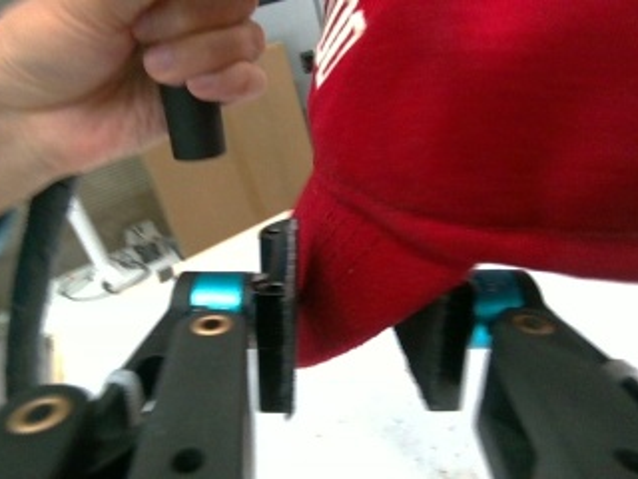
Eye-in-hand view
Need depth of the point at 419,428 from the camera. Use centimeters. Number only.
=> 24.0
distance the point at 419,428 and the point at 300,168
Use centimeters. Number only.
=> 177.1
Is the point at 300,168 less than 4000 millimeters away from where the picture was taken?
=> yes
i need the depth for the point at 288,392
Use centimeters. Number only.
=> 8.6
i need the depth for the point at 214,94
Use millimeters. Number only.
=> 162
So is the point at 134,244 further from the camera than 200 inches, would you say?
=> no
